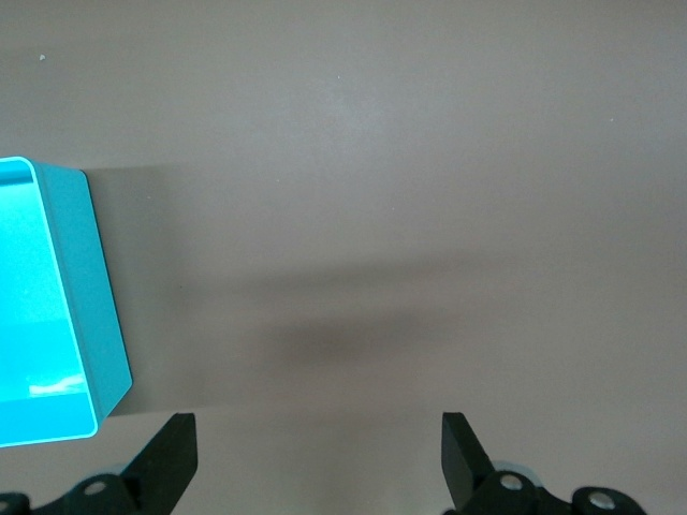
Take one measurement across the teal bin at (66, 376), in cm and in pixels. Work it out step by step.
Actual size ≈ 32.0 cm
Edges: (66, 168), (66, 439)
Size in the image = 439 − 168 = 271 px
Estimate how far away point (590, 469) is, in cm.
60.8
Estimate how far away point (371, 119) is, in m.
0.511
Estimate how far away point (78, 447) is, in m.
0.602
